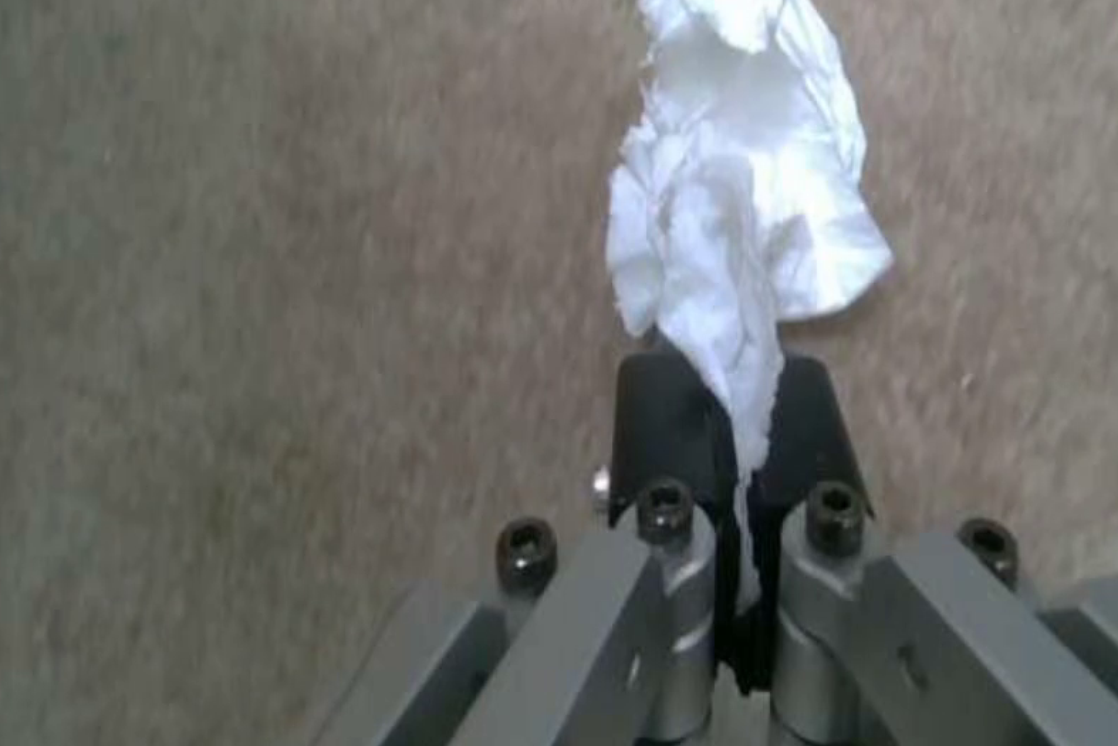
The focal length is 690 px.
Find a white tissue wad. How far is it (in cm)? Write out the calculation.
Position in the image: (743, 229)
Opposite edges: (607, 249), (858, 193)
Span in the image = sqrt((858 - 607)^2 + (249 - 193)^2) = 257 px
True span: about 5.0 cm
Depth = focal length * true span / span in the image = 690 * 5.0 / 257 = 13.4 cm
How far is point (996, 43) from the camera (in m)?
0.167
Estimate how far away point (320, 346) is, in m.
0.130
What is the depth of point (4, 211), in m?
0.136
